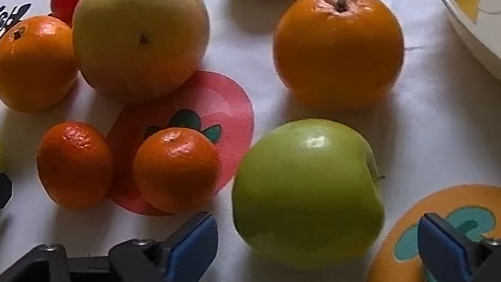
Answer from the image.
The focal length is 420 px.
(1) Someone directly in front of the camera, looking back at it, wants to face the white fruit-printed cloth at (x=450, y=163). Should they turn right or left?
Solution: left
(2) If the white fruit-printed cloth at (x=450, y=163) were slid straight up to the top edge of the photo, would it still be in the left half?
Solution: no
